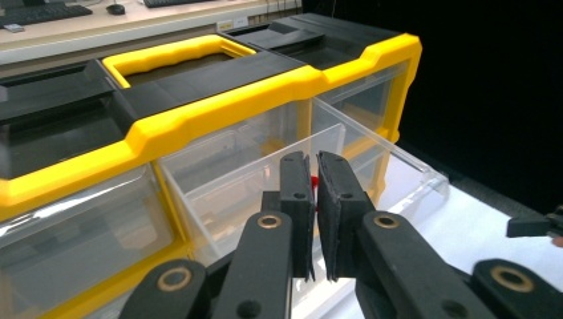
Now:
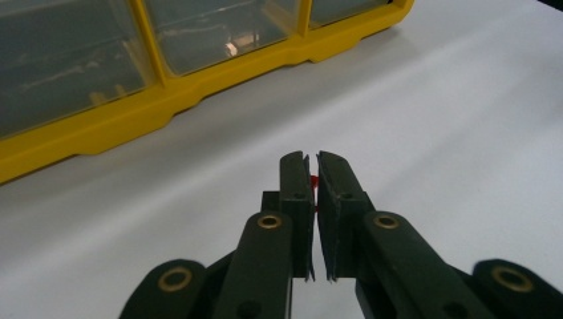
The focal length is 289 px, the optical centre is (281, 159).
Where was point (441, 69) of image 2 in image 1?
hidden
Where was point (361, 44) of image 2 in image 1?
hidden
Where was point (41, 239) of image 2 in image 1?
out of view
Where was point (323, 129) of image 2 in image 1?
out of view
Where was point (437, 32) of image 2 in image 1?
hidden
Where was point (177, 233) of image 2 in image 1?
out of view
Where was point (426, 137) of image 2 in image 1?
out of view
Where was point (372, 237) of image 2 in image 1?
on the gripper
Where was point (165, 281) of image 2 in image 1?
on the gripper
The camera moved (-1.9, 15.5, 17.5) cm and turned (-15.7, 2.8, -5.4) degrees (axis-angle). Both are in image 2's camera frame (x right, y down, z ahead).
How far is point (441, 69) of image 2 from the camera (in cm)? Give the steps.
Match in image 1: hidden, so can't triangulate
Estimated depth ≈ 27.4 cm
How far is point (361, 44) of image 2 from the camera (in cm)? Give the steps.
Match in image 1: hidden, so can't triangulate
Estimated depth ≈ 28.8 cm
